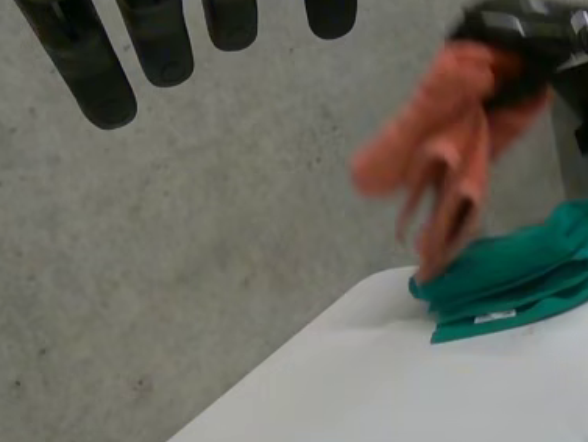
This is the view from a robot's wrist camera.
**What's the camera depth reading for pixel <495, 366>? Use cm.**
55.0 centimetres

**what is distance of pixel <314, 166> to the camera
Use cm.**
98.8 centimetres

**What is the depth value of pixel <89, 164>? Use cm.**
73.5 centimetres

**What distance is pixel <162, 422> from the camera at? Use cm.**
73.6 centimetres

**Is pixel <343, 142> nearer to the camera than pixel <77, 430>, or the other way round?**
pixel <77, 430>

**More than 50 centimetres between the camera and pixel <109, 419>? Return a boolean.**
true

